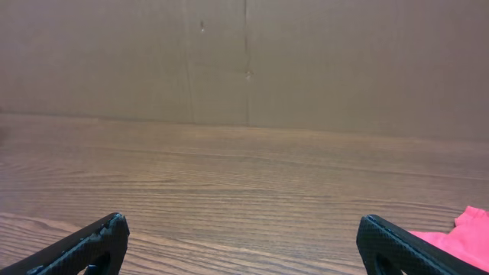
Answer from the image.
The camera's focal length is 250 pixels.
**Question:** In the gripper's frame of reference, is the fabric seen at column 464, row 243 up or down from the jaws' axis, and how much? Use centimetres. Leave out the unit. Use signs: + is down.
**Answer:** 17.4

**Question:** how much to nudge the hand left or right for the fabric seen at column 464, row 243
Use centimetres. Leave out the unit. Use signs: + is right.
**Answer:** 27.2

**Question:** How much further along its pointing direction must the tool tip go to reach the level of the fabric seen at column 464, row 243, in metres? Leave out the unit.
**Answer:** 0.151

